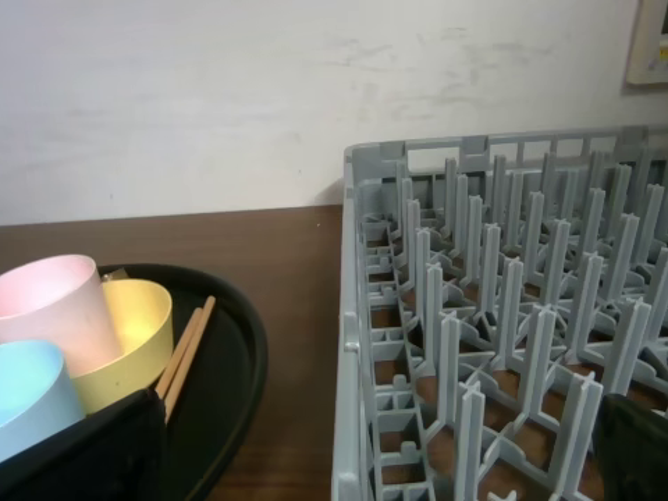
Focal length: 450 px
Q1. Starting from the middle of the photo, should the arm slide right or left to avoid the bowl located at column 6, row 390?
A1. right

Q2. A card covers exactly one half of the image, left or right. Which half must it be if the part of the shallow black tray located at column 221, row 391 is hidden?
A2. left

